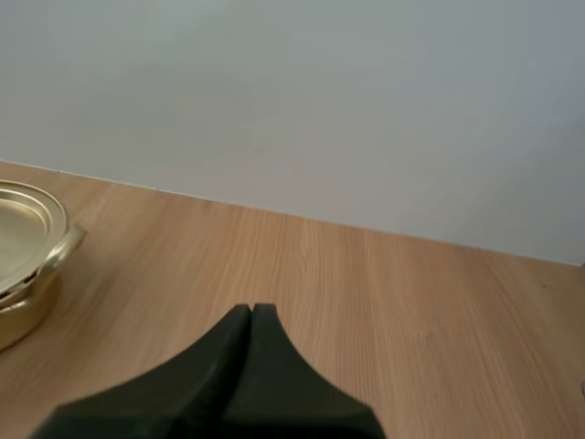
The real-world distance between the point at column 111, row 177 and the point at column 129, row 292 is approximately 204 millimetres.
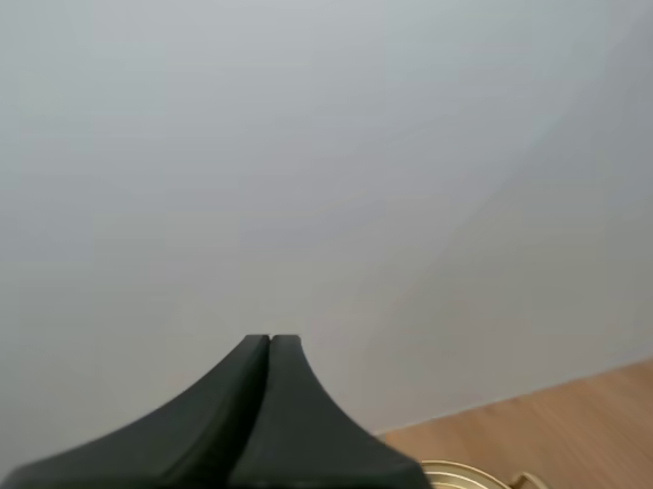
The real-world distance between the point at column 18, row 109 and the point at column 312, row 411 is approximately 464 millimetres.
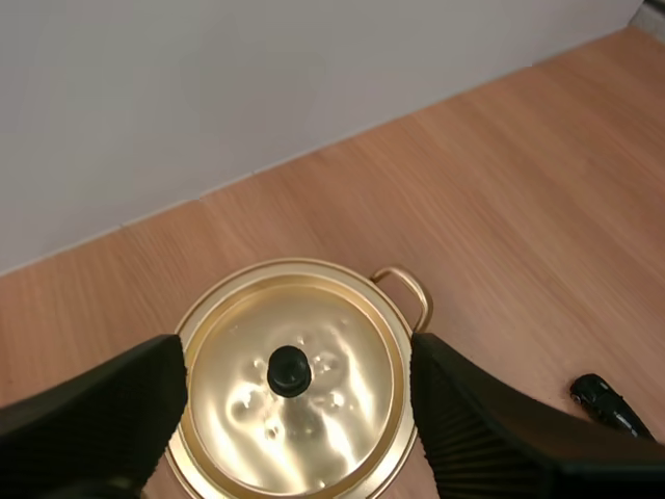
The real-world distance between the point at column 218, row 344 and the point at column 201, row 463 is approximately 72 millimetres.
